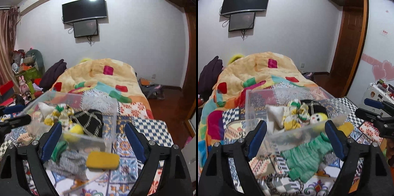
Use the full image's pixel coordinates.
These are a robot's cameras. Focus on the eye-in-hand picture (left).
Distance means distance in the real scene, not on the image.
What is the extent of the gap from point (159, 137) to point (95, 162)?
216 millimetres

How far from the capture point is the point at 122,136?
24.1cm

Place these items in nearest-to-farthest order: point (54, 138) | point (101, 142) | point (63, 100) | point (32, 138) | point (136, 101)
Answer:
point (54, 138)
point (101, 142)
point (32, 138)
point (63, 100)
point (136, 101)

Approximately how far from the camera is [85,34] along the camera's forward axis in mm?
1216

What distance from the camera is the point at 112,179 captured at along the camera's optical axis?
0.443 ft

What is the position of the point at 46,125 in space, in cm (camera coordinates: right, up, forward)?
(-11.1, -5.9, 17.2)

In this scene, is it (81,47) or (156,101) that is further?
(81,47)

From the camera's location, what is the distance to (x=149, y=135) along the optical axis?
0.238m

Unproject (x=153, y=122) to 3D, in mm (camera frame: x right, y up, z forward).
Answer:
(197, -85, 278)

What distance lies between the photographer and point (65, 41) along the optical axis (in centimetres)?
135.3

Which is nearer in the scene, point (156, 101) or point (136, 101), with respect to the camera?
point (136, 101)

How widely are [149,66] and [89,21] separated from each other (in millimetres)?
1295

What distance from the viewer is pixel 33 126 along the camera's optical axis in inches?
7.37

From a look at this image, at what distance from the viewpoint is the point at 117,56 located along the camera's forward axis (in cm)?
145.8

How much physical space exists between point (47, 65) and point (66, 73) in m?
1.154

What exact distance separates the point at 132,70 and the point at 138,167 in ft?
2.694

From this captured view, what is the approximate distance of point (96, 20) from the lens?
1087 mm
